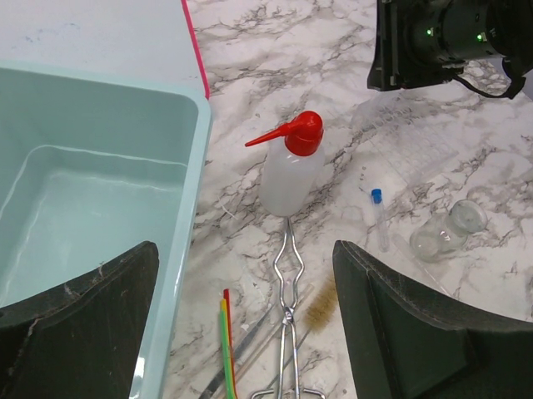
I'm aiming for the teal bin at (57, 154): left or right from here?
Left!
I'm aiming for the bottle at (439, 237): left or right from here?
Right!
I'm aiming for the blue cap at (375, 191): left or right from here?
Right!
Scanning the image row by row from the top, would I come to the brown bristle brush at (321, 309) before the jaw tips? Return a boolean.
False.
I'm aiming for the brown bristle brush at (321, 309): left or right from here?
Right!
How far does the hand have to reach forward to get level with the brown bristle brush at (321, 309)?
0.079 meters along the approach axis.
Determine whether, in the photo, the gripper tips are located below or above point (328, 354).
The gripper tips appear above point (328, 354) in the photo.
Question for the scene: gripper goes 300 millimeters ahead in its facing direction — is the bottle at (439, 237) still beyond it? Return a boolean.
false
